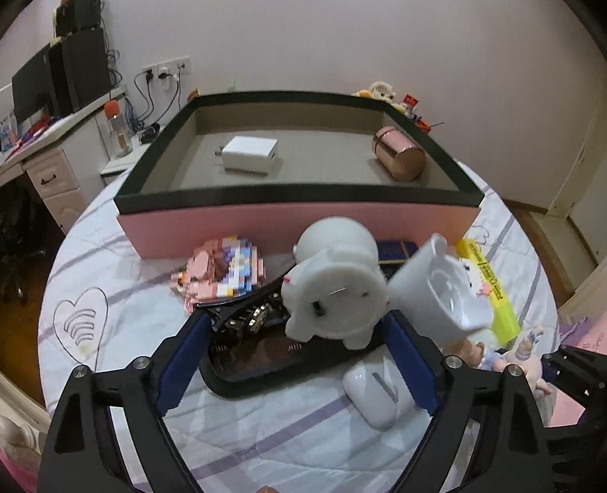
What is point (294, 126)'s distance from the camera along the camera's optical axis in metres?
0.319

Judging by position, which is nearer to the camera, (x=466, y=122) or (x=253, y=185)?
(x=253, y=185)

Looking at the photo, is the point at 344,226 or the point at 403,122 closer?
the point at 344,226

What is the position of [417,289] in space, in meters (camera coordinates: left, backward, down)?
(-0.055, -0.105, 0.020)

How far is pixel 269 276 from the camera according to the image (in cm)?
16.3

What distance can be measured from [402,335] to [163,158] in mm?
238

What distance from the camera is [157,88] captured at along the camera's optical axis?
2.670ft

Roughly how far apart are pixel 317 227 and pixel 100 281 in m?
0.172

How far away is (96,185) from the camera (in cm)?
71.2

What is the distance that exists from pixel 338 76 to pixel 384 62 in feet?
0.824

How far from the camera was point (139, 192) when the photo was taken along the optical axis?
0.151 meters

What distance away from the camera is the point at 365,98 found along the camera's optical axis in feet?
0.983

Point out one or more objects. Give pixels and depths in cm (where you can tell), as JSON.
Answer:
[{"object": "black tray", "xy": [262, 365], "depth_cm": 11.5}, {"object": "copper can", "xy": [399, 153], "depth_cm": 22.2}, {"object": "white case", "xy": [373, 396], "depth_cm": 10.3}, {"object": "white cup", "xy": [442, 298]}, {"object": "charger", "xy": [250, 153], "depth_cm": 21.9}, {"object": "white toy", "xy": [336, 290], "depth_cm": 9.8}]

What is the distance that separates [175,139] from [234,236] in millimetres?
157

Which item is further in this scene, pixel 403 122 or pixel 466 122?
pixel 466 122

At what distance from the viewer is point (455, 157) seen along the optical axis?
1285mm

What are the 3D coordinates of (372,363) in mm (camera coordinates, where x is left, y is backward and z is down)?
(-38, -116, 63)

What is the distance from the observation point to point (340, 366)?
127 mm
